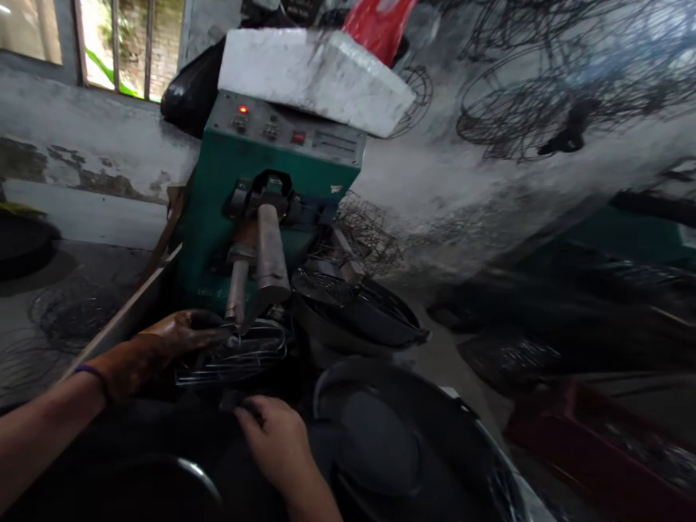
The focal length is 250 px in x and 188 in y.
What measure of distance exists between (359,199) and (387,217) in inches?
10.50

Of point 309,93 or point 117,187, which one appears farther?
point 117,187

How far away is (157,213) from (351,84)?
114.4 cm

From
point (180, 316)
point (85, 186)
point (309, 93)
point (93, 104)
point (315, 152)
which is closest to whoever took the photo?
point (180, 316)

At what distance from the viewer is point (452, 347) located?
1.980 meters

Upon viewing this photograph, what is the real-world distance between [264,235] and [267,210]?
0.122 m

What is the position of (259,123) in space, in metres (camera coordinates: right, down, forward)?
(-0.173, -0.381, 0.470)

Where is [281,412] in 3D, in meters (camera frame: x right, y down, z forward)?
(-0.080, 0.245, 0.303)

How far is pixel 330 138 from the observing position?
0.558m

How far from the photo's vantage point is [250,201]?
0.488 metres

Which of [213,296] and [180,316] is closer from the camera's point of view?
[180,316]

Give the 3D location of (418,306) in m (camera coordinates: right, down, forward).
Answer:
(0.489, 0.460, 2.250)

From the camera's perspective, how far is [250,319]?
13.31 inches

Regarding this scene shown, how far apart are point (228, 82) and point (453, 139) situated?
121.8cm

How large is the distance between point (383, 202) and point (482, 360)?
4.460 feet

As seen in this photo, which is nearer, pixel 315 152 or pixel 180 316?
pixel 180 316

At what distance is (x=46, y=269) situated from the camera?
2.287 ft

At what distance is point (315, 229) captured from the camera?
2.224 feet

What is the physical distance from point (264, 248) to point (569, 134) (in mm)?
1385

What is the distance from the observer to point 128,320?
54.7cm

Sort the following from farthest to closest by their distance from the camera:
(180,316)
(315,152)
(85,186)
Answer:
(85,186), (315,152), (180,316)

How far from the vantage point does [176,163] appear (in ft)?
3.105

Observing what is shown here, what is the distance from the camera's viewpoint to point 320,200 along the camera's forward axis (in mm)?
597
